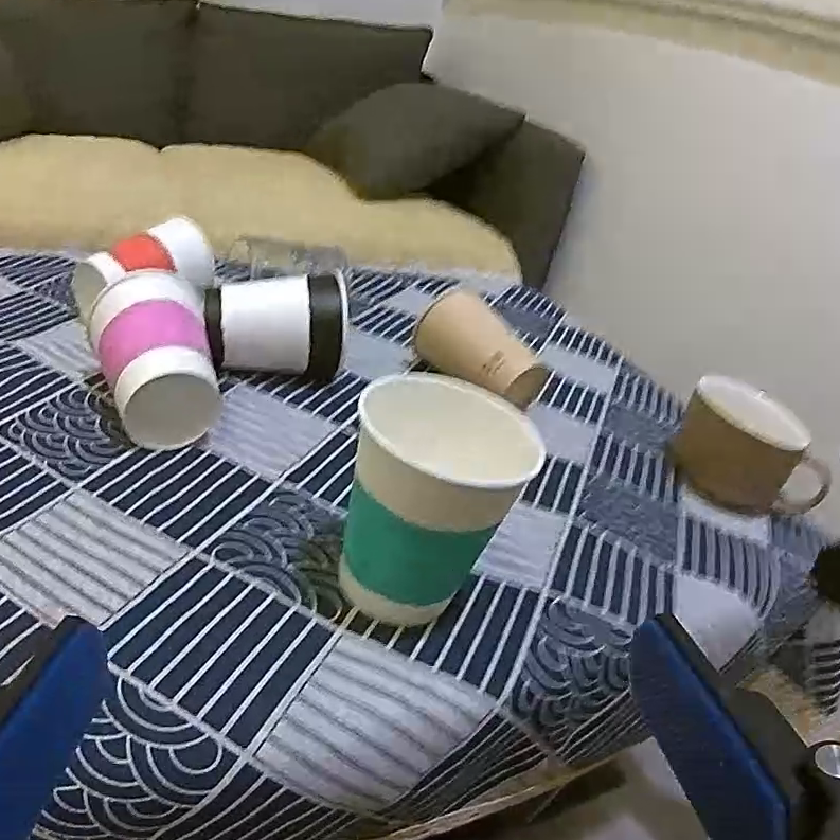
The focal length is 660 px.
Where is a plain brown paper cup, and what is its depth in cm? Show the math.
Position in the image: (478, 345)
Opposite edges: (423, 316), (548, 378)
Size in the image = √((548 − 423)² + (378 − 316)²) = 140 px
Physical size ≈ 10.2 cm
Distance from the camera = focal length × physical size / size in the image = 660 × 10.2 / 140 = 48.1 cm
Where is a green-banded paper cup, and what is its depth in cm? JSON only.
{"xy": [429, 499], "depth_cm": 23.3}
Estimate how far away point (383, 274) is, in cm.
69.0
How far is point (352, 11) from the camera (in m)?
1.354
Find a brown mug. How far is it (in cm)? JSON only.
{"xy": [744, 447], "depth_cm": 40.5}
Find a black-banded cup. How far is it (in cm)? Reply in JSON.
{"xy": [275, 324], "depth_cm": 41.3}
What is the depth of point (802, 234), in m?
0.704
